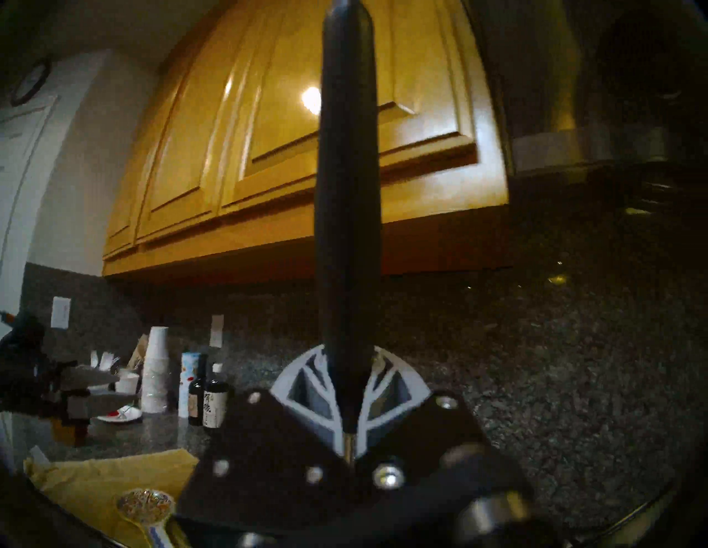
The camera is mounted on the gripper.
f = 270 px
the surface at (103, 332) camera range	35.3 inches
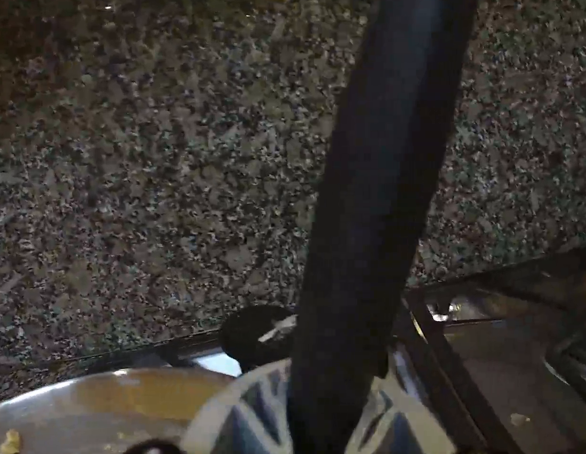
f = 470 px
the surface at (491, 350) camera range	13.8 inches
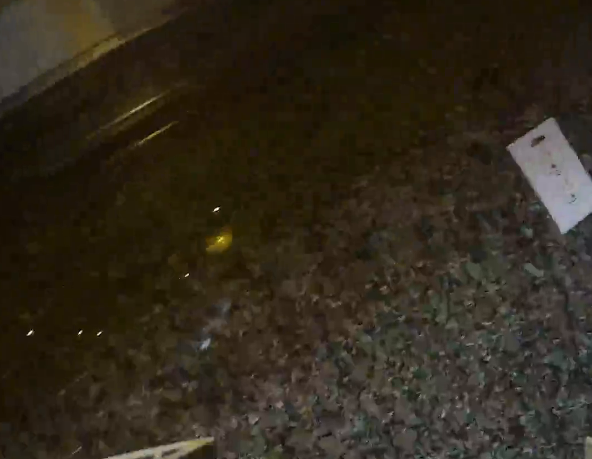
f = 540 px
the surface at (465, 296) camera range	20.3 inches
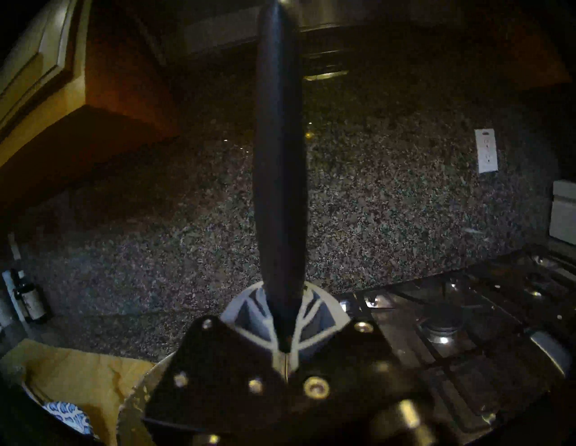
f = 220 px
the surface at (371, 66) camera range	17.8 inches
